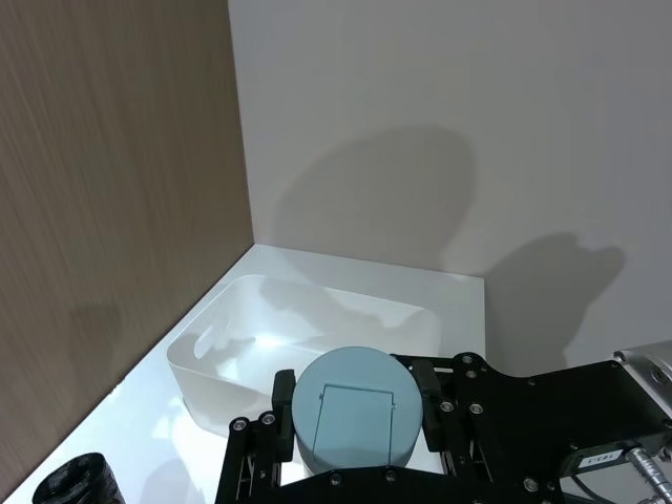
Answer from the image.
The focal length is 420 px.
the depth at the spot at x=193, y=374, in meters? ~0.451 m
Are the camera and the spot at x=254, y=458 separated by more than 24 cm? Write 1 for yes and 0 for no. 0
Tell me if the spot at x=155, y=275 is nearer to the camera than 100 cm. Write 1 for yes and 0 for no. 1
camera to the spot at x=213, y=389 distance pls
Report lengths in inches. ~17.9 in
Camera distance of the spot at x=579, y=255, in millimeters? ~737 mm
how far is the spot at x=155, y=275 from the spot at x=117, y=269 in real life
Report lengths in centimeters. ~8.1 cm
